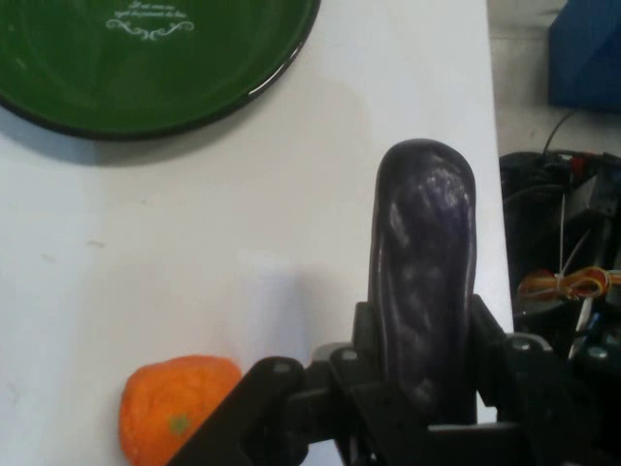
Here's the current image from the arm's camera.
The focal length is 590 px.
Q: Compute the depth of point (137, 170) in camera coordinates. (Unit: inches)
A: 13.4in
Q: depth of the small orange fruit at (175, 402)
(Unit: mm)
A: 262mm
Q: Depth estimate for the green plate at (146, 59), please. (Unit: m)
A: 0.354m
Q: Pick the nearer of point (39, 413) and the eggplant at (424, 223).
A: the eggplant at (424, 223)
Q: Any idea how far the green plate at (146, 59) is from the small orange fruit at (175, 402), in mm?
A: 205mm
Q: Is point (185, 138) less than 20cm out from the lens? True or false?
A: false
